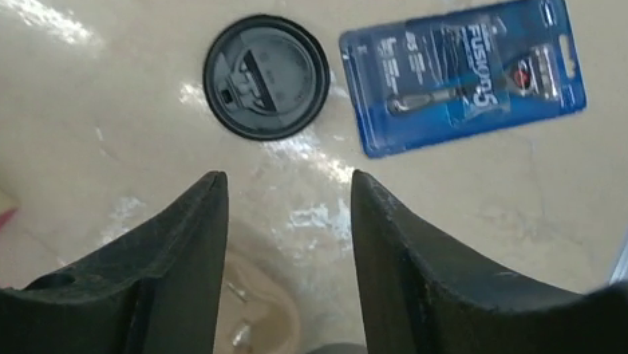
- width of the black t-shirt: No black t-shirt visible.
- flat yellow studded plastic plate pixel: Can't see any flat yellow studded plastic plate.
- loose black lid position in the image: <265, 78>
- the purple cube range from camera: Not in view.
